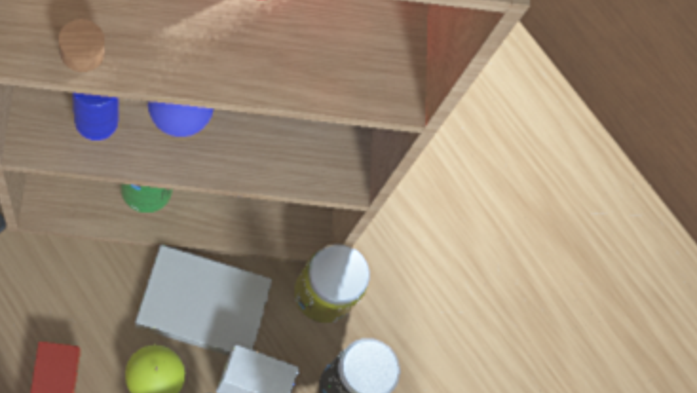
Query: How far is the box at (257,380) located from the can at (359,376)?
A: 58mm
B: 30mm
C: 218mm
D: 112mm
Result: D: 112mm
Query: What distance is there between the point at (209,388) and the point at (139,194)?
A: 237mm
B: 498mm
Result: A: 237mm
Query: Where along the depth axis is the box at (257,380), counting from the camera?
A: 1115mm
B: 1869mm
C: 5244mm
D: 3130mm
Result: A: 1115mm
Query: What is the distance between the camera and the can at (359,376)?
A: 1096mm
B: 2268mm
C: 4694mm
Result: A: 1096mm
